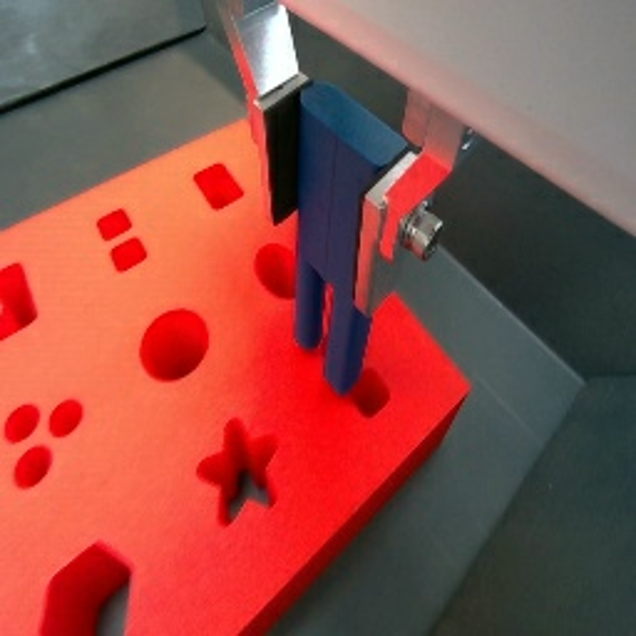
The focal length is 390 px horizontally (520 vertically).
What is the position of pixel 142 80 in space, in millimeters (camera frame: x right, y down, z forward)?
(-185, -196, 422)

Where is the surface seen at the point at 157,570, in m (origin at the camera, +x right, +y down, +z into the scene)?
(-0.063, 0.078, 0.158)

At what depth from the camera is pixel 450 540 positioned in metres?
0.21

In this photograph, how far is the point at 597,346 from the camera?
253mm

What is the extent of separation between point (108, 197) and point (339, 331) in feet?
0.61

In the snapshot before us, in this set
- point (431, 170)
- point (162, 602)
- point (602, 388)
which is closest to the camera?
point (431, 170)

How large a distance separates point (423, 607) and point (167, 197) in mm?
241

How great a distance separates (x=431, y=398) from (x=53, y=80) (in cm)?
44.4

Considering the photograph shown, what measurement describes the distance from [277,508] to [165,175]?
0.19m

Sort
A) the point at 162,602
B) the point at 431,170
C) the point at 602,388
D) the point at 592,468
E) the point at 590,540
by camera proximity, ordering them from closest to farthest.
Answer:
the point at 431,170, the point at 162,602, the point at 590,540, the point at 592,468, the point at 602,388

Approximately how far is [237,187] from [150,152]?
0.14 m

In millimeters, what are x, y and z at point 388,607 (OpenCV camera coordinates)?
(40, 112, 198)

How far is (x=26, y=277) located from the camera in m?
0.23

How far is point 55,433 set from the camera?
18.5 cm

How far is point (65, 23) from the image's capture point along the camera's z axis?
407 millimetres

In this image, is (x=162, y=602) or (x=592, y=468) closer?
(x=162, y=602)

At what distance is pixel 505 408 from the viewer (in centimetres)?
25.4

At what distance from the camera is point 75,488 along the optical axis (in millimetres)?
171

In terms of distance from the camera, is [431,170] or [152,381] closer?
[431,170]

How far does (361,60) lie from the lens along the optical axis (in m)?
0.33

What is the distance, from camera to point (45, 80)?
398mm

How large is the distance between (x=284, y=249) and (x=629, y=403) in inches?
8.52

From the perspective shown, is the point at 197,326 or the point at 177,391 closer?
the point at 177,391
